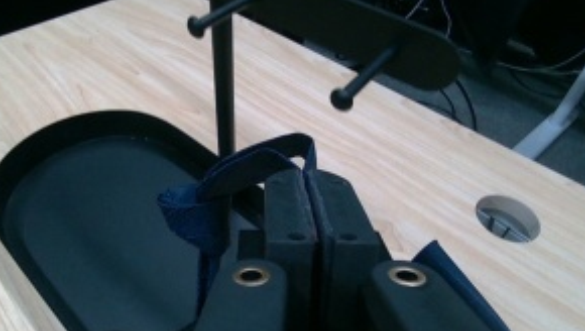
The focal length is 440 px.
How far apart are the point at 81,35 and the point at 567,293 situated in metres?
0.549

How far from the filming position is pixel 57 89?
0.439 m

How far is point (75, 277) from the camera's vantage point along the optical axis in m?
0.284

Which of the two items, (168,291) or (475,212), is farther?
(475,212)

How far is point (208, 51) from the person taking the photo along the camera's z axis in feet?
1.682

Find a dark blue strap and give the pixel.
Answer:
(194, 223)

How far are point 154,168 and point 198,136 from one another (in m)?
0.058

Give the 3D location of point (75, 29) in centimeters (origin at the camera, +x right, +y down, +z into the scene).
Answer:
(-26.5, -16.6, 52.9)

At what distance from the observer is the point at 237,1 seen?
0.613 ft

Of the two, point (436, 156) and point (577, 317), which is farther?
point (436, 156)

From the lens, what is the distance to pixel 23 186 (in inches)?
13.28

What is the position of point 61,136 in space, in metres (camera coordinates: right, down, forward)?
(-0.196, -0.025, 0.361)

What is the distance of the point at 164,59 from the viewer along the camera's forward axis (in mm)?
492

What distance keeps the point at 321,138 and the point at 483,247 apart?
16.5 centimetres

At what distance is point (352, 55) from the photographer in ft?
0.612

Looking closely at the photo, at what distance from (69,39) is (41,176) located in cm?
23.5

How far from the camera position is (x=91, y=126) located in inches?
14.67

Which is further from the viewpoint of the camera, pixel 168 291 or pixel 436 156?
pixel 436 156
